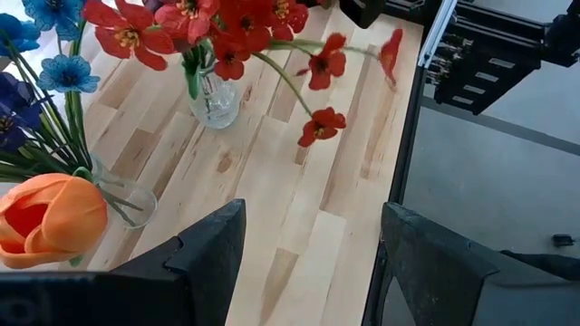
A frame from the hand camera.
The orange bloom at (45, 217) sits 8.8 centimeters from the gripper's fingertips.
